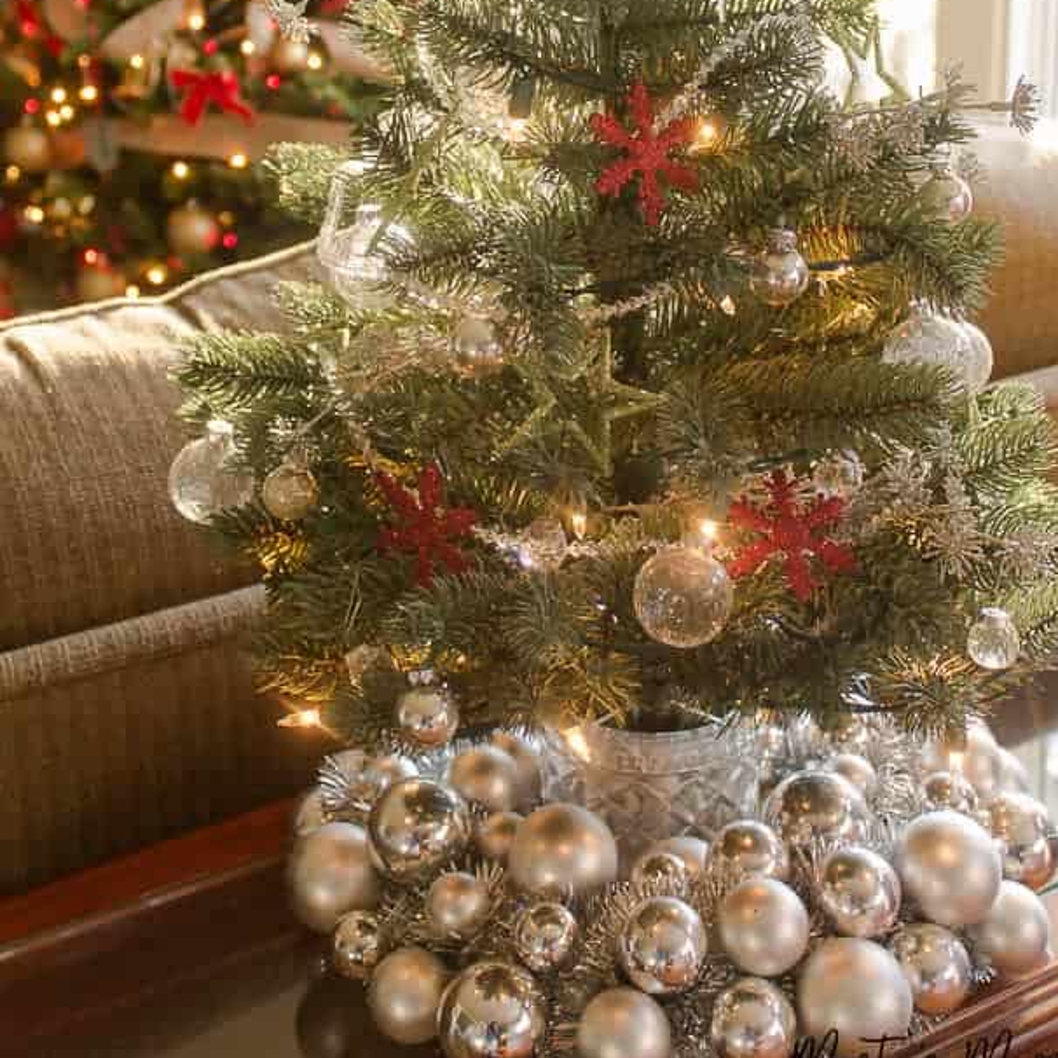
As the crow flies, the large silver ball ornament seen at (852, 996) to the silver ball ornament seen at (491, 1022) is 0.16m.
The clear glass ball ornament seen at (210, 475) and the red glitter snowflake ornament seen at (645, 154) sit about 0.27m from each other.
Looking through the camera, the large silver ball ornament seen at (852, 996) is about 1.23m away.
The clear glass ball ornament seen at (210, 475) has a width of 0.05m.
